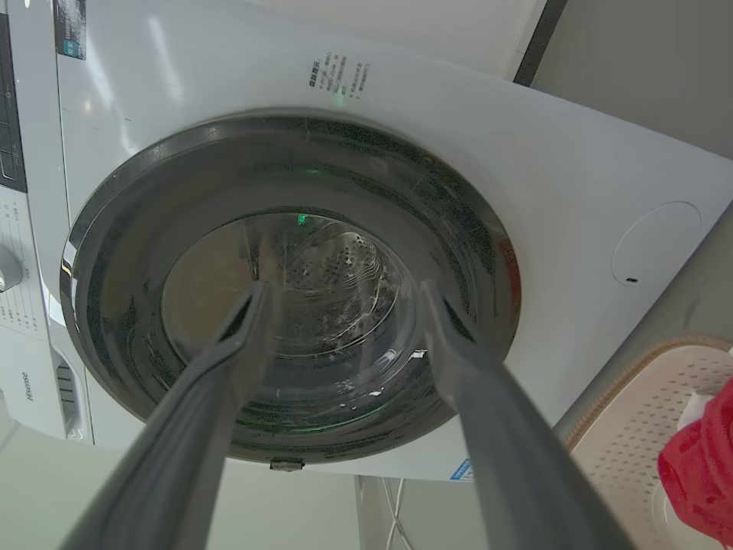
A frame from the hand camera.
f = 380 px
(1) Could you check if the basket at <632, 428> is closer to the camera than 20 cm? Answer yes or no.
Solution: no
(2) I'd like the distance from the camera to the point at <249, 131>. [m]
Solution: around 0.297 m
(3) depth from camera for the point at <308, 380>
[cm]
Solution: around 54.8 cm
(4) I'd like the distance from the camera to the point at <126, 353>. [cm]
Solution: around 41.1 cm
